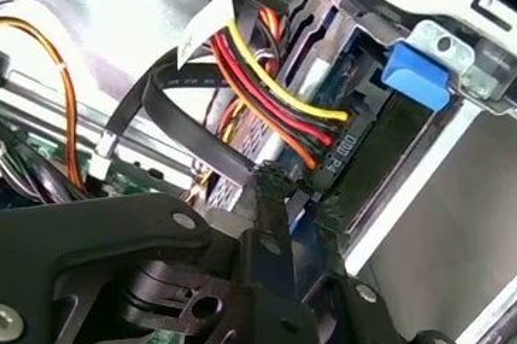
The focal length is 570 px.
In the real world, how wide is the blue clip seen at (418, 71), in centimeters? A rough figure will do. 1
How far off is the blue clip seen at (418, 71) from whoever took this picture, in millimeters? 135
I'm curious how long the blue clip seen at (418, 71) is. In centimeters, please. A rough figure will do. 2
